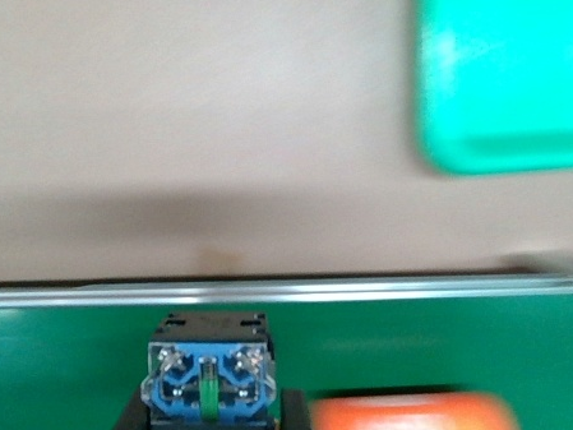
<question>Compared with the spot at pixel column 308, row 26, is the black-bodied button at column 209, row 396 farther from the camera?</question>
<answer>Nope.</answer>
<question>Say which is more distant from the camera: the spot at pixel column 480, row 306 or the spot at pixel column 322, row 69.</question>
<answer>The spot at pixel column 322, row 69.</answer>
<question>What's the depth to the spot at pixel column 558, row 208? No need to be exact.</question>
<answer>324 mm.</answer>
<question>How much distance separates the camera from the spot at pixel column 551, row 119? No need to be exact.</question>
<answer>313 mm.</answer>
